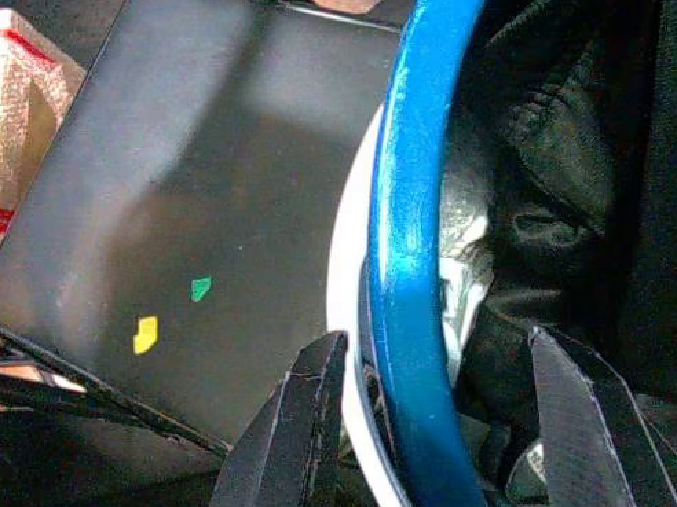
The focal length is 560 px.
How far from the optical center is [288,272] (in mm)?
436

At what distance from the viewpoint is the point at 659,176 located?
0.511 feet

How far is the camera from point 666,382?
0.630 feet

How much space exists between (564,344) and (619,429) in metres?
0.025

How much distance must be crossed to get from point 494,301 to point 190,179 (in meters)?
0.327

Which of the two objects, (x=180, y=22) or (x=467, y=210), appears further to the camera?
(x=180, y=22)

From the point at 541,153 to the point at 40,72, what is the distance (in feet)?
2.737

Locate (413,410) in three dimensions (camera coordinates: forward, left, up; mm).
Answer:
(106, -15, -30)

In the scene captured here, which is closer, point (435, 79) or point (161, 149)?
point (435, 79)

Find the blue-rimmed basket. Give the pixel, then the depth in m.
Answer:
[410, 294], 0.114 m

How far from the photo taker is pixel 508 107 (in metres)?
0.181

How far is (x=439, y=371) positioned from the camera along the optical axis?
0.108 meters

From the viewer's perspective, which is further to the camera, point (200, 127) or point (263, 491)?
point (200, 127)

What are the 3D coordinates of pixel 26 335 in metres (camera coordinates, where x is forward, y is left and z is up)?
(0.469, 0.255, -0.068)

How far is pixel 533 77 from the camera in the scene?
0.170m

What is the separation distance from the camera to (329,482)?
3.29 inches

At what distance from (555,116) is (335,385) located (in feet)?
0.406

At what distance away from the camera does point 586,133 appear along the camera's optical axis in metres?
0.173
